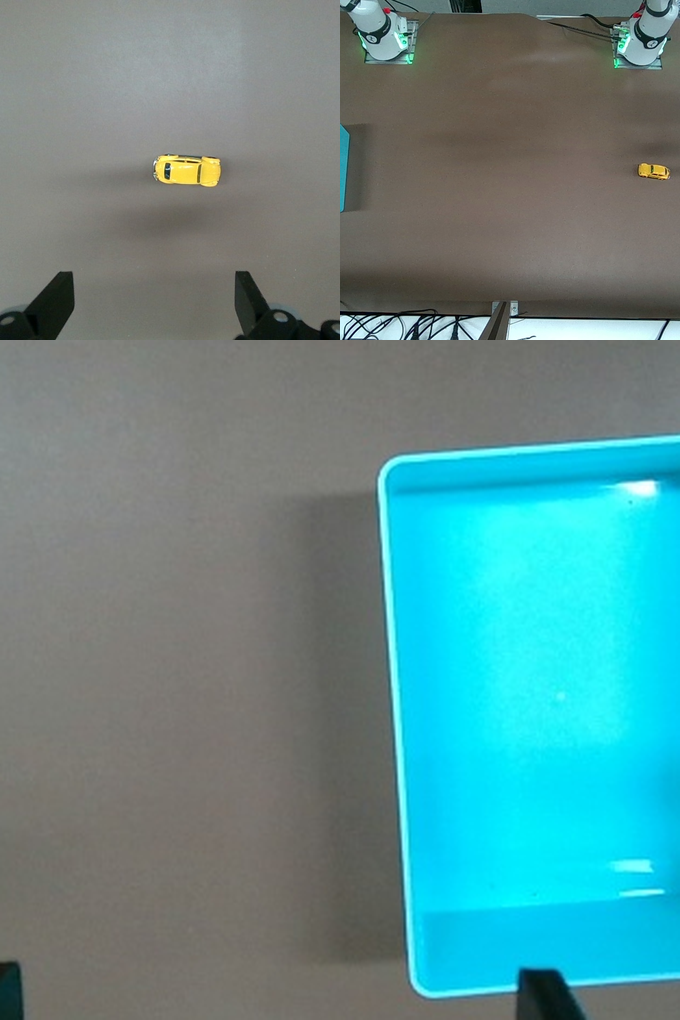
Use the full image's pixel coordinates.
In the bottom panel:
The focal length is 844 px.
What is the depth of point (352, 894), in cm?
60.5
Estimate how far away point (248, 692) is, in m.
0.586
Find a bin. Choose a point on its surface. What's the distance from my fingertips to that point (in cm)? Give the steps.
Where the fingertips would meet: pixel (277, 985), depth ≈ 16.4 cm
Bin: pixel (593, 447), depth ≈ 46.9 cm
Ahead = object depth - fingertip depth = 46.9 - 16.4 = 30.5 cm
Right of the fingertips ≈ 15.7 cm
Down from the fingertips ≈ -19.0 cm
Distance = sqrt(ahead^2 + right^2 + down^2) = sqrt(30.5^2 + 15.7^2 + (-19.0)^2) = 39.2 cm
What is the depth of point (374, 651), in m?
0.581
